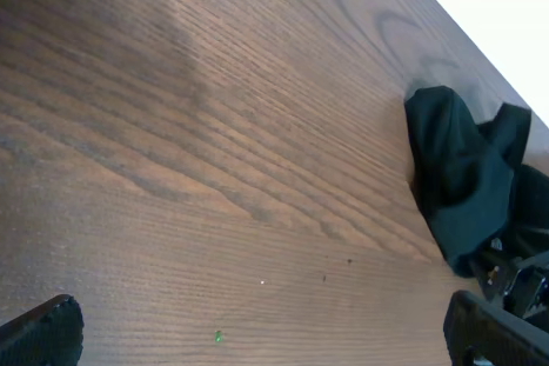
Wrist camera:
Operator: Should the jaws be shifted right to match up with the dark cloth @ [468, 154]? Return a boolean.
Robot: true
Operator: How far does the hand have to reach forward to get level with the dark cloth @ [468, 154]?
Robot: About 13.5 in along the axis.
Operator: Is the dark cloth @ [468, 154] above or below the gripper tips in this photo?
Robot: In the photo, the dark cloth @ [468, 154] is above the gripper tips.
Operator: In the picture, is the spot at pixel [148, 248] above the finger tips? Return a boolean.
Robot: True.
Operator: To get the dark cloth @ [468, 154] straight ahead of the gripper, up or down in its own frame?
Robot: Move down.
